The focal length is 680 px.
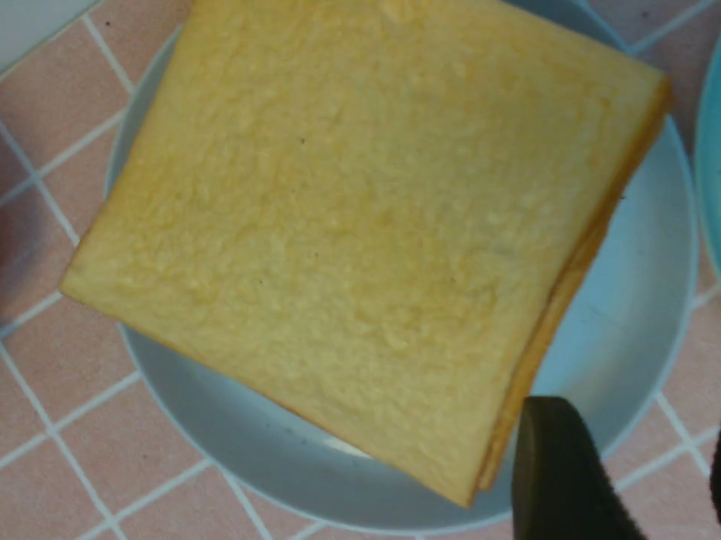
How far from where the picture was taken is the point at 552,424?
9.9 centimetres

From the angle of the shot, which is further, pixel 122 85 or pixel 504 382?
pixel 122 85

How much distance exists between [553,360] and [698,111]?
99 mm

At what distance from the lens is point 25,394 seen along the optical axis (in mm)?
265

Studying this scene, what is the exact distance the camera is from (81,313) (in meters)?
0.263

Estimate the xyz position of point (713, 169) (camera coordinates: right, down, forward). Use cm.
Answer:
(12.3, -3.5, 23.4)

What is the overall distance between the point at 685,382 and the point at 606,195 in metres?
0.088

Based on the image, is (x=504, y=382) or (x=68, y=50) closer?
(x=504, y=382)

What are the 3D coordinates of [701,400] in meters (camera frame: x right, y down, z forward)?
(0.118, 0.045, 0.231)

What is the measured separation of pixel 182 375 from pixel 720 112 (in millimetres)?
213

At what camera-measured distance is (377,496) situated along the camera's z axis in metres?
0.240

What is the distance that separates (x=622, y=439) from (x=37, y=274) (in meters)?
0.224

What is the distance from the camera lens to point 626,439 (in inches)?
9.23

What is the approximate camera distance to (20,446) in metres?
0.265

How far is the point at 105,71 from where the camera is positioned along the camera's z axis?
26.5 centimetres

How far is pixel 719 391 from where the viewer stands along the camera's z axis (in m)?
0.231

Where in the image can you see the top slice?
[364,226]
